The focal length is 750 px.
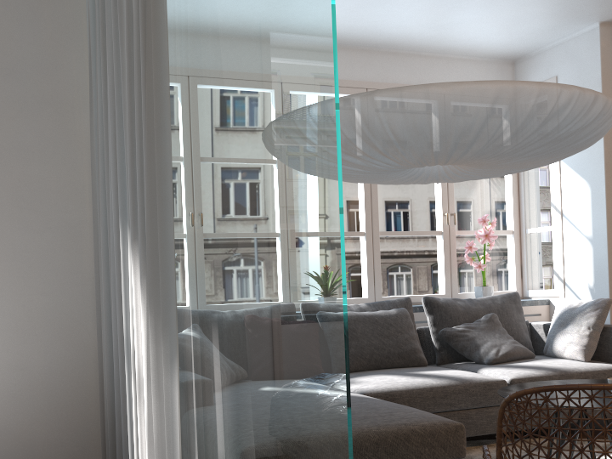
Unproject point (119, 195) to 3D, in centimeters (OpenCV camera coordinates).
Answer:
(-75, -13, 302)

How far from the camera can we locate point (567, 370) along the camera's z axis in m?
4.53

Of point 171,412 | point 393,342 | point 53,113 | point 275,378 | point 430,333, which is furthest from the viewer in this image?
point 430,333

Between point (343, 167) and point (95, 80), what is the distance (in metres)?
1.47

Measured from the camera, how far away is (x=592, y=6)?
5.20 m

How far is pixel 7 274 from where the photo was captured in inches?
152

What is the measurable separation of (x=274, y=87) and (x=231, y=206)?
1.41ft

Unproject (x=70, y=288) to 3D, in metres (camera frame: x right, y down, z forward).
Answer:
(-1.25, 0.31, 3.96)

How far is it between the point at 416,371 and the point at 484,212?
5087 cm

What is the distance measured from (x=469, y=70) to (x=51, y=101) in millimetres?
3514

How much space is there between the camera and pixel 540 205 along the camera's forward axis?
51.7 metres

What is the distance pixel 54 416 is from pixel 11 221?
40.9 inches

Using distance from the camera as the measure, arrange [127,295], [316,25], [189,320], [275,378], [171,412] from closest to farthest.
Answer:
[316,25] → [275,378] → [171,412] → [189,320] → [127,295]

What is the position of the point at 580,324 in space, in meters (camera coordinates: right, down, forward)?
(1.80, 0.62, 4.91)

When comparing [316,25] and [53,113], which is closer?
[316,25]

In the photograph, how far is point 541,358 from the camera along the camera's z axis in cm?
500

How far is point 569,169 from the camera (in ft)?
18.9

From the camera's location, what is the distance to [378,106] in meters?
2.63

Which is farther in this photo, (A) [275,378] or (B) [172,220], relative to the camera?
(B) [172,220]

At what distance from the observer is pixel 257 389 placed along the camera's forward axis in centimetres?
188

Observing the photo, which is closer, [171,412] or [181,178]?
[171,412]

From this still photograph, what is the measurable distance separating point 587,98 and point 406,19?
2800mm

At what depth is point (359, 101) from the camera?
2.65 m
